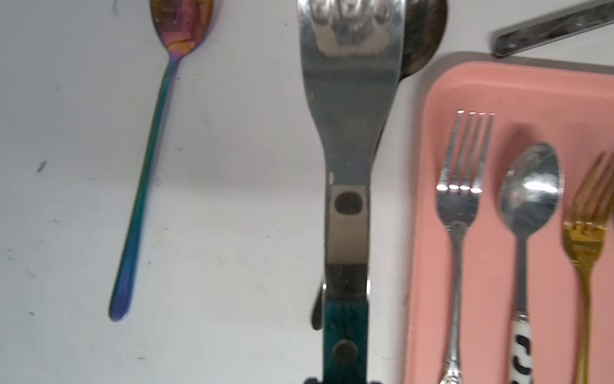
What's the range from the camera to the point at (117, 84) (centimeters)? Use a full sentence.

The point at (117, 84) sits 23.7 cm from the camera.

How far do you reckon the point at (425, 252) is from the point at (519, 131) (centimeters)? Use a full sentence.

In the real scene, the point at (425, 252) and the point at (519, 131) are separated by 9.6 cm, point to point.

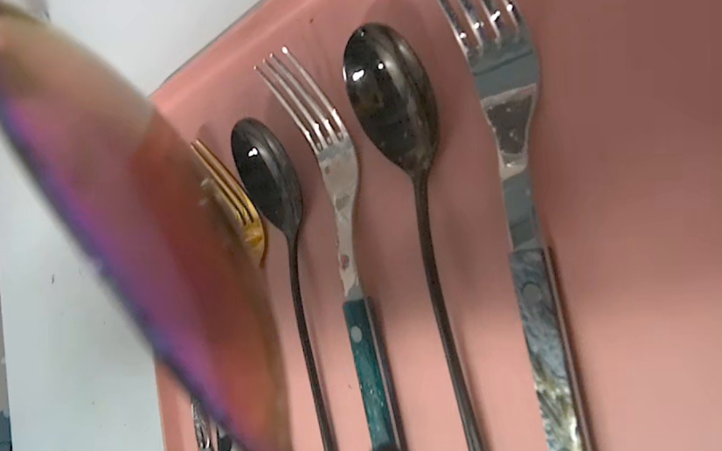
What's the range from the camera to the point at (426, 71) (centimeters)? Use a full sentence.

The point at (426, 71) sits 22.1 cm from the camera.

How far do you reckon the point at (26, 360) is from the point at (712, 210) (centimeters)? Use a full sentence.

In the real scene, the point at (26, 360) and the point at (712, 210) are separated by 65.5 cm, point to point.

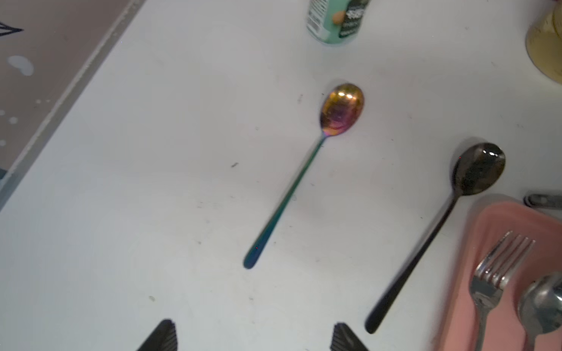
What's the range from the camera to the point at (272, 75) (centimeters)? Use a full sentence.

The point at (272, 75) sits 30.9 cm from the camera.

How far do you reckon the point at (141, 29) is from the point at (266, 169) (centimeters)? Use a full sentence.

In the real scene, the point at (141, 29) and the point at (266, 169) are separated by 24.0 cm, point to point.

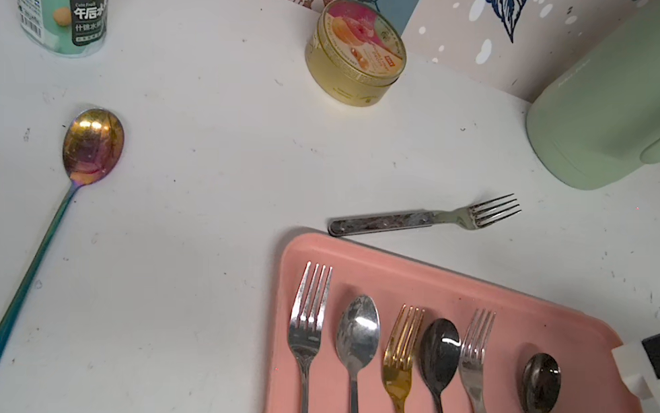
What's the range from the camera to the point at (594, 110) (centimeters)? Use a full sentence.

The point at (594, 110) sits 54.0 cm from the camera.

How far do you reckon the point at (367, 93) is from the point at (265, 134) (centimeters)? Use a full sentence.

In the real scene, the point at (367, 93) and the point at (265, 134) are separated by 12.1 cm, point to point.

